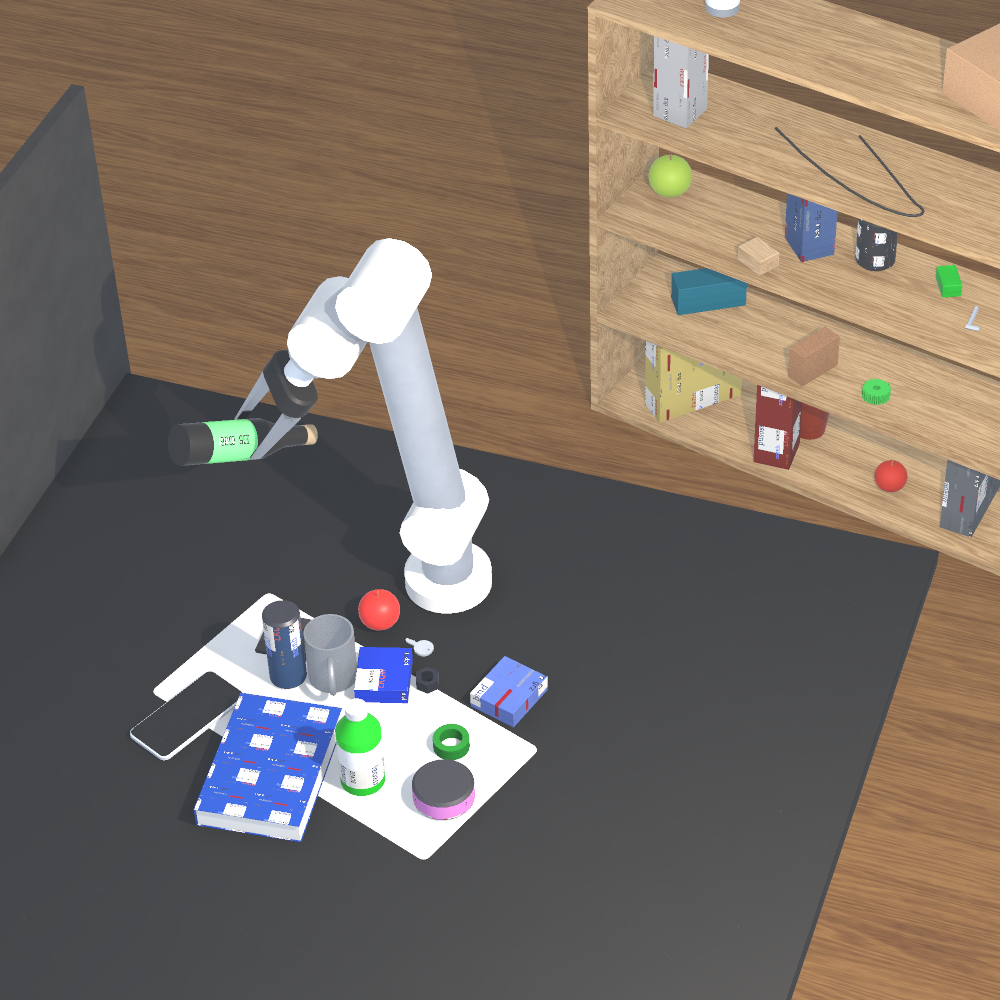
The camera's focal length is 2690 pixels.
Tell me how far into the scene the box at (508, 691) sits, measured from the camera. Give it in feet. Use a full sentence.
The z-distance from the camera to the box at (508, 691) is 12.4 ft.
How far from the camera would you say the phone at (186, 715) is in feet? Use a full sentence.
Along the camera's viewing axis, the phone at (186, 715) is 12.4 ft out.
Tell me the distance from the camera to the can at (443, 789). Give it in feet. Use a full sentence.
The camera is separated from the can at (443, 789) by 11.9 ft.
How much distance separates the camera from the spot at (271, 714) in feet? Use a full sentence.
The photo places the spot at (271, 714) at a depth of 12.3 ft.
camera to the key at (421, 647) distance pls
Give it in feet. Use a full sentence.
The estimated depth of the key at (421, 647) from the camera is 12.7 ft.
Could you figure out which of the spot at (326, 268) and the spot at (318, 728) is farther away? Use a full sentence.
Of the spot at (326, 268) and the spot at (318, 728), the one farther from the camera is the spot at (326, 268).
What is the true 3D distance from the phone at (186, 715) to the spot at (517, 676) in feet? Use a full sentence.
Between the phone at (186, 715) and the spot at (517, 676), the distance is 1.5 ft.
